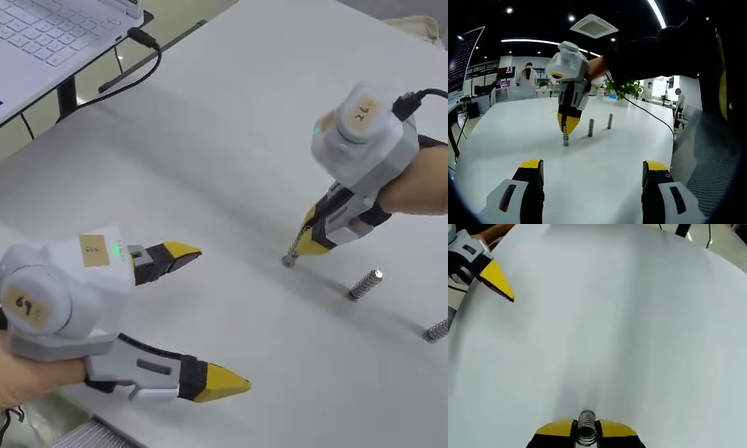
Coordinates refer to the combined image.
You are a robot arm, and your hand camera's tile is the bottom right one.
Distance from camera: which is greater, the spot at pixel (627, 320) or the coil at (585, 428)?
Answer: The spot at pixel (627, 320)
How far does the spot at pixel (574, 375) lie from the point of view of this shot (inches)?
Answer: About 6.6 in
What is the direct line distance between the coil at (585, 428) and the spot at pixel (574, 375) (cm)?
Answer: About 7.3 cm
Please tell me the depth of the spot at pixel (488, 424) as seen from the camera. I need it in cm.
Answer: About 13.7 cm
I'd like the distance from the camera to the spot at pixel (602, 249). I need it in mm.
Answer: About 239 mm
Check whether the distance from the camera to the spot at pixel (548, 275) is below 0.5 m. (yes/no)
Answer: Yes
